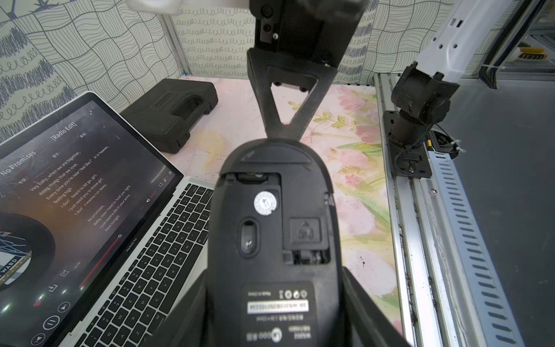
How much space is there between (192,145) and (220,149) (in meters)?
0.081

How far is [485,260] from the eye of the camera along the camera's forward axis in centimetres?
28.7

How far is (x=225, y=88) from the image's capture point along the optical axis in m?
0.675

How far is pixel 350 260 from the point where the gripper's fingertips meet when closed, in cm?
25.6

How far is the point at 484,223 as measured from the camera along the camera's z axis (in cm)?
31.9

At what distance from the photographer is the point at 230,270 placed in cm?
7.6

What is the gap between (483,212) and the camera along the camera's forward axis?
0.331m

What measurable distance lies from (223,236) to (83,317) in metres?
0.367

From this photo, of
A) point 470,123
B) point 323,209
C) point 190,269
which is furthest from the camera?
point 470,123

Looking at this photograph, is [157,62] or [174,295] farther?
[157,62]

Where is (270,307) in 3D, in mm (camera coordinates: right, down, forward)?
(-1, 48, 73)

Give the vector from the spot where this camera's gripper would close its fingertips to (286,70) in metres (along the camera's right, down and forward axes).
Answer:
(0.009, -0.117, 0.045)

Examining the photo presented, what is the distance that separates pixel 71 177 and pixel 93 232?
83 mm

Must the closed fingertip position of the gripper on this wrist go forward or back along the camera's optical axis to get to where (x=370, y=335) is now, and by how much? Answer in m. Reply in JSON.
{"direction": "back", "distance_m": 0.034}

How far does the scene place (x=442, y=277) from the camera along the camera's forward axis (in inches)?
11.01

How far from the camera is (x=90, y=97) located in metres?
0.319

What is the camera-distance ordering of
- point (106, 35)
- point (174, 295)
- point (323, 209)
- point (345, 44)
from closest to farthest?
point (323, 209), point (345, 44), point (174, 295), point (106, 35)

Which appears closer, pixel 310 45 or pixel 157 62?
pixel 310 45

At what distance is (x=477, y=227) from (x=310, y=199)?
397 millimetres

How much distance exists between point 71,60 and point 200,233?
524 millimetres

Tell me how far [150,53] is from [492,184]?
3.201 ft

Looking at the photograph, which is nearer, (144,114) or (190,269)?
(190,269)

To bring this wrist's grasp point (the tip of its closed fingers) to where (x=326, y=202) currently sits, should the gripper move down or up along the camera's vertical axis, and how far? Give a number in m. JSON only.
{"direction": "up", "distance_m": 0.036}

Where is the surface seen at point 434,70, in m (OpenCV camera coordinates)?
(0.256, -0.146, 0.310)

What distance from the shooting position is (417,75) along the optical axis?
13.19 inches

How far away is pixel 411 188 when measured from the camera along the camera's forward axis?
1.254 feet

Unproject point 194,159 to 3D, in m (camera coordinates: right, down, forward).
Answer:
(-0.191, -0.021, 0.472)
